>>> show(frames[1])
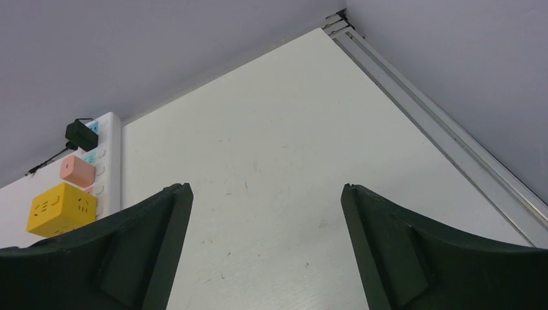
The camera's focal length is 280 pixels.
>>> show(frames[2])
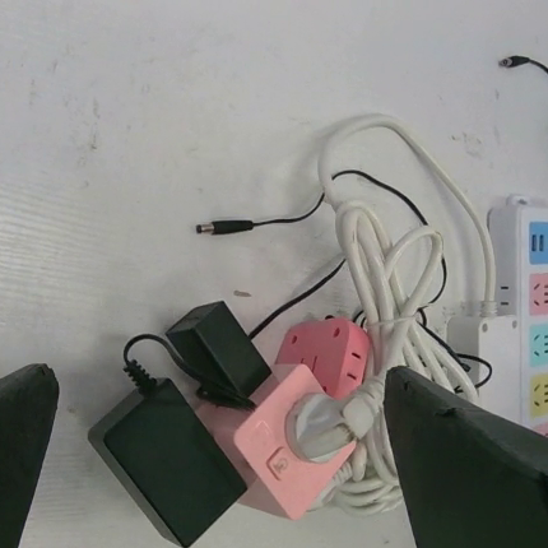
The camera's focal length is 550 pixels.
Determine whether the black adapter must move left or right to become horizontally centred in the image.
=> Right.
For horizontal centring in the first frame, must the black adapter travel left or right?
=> Right.
